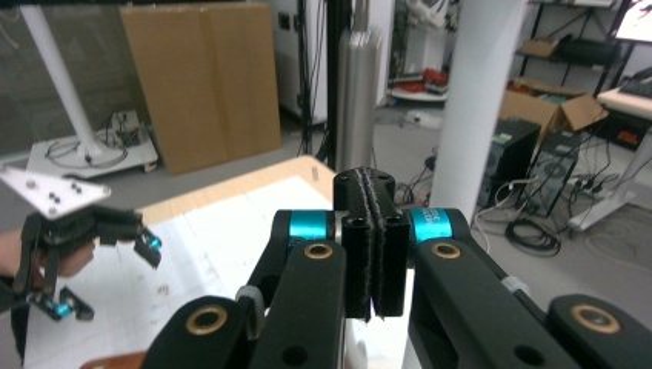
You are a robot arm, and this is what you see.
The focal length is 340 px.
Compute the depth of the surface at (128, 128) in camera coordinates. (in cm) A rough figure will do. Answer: 216 cm
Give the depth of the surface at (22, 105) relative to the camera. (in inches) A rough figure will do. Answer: 84 in
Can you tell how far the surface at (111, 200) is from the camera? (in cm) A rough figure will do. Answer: 182 cm
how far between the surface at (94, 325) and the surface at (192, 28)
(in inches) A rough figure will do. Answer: 65 in
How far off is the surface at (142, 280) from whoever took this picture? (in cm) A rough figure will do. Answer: 53 cm
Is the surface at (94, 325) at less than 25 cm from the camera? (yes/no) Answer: no
